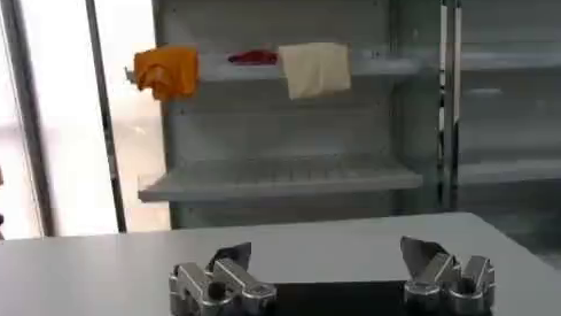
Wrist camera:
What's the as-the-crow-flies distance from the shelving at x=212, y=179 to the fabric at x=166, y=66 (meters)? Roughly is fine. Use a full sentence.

In the real scene, the shelving at x=212, y=179 and the fabric at x=166, y=66 are separated by 0.39 meters, point to point.

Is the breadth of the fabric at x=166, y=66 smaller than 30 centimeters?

yes

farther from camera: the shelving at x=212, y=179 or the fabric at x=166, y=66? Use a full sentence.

Of the two, the shelving at x=212, y=179 and the fabric at x=166, y=66, the farther is the shelving.

